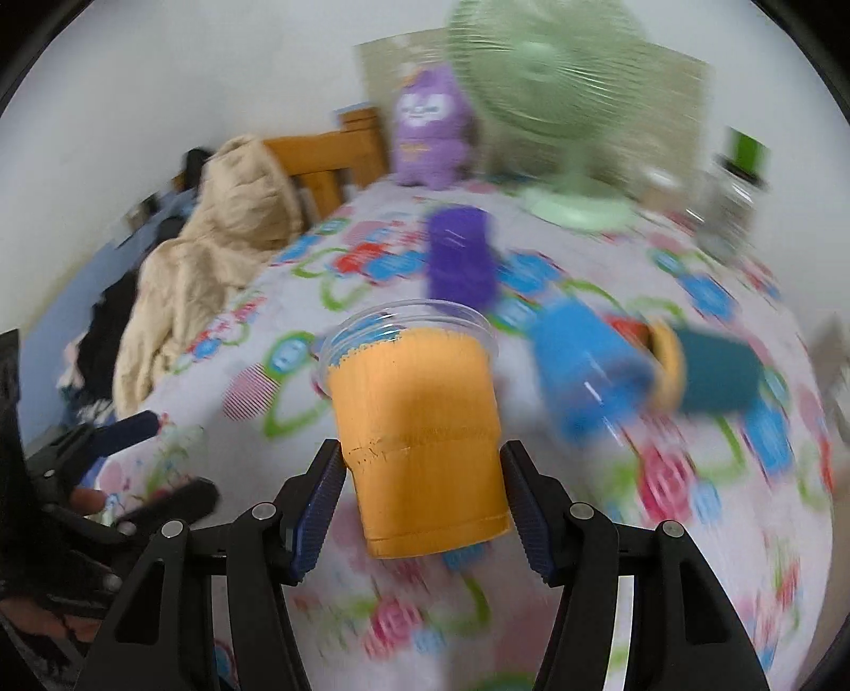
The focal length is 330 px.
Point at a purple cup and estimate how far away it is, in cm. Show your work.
Position in the image: (461, 264)
Endpoints: (427, 261), (493, 257)
Size in pixels = √((493 − 427)² + (261 − 257)²) = 66 px
Real size ≈ 5.2 cm
Depth = focal length × real size / size in pixels = 330 × 5.2 / 66 = 26.0 cm
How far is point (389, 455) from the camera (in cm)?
9.8
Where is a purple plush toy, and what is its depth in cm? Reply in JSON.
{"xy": [432, 111], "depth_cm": 38.8}
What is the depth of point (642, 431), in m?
0.185
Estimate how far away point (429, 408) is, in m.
0.100
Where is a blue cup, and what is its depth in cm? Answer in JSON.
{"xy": [597, 380], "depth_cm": 14.7}
